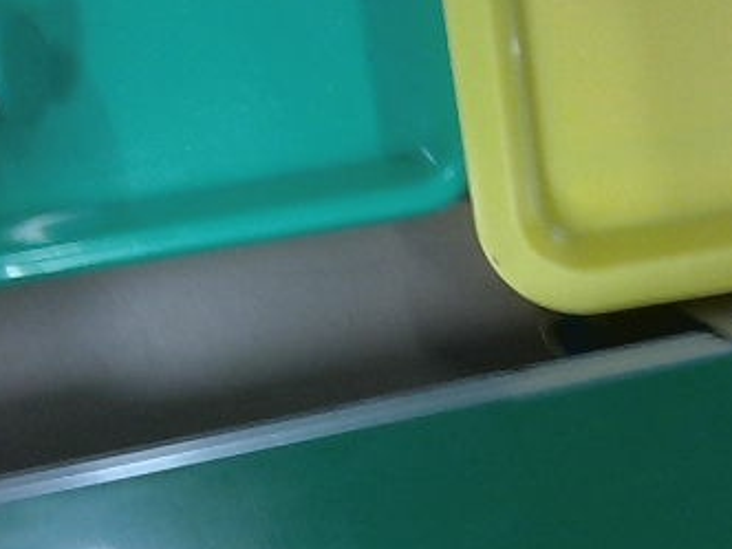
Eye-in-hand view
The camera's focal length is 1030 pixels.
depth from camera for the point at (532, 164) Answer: about 36.2 cm
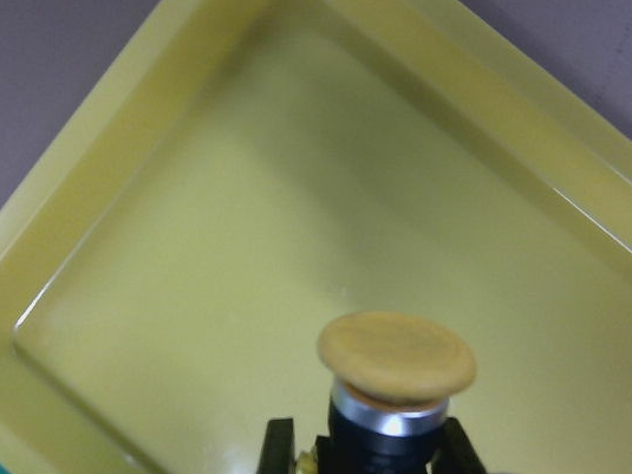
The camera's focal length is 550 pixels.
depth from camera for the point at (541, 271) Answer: about 24.6 cm
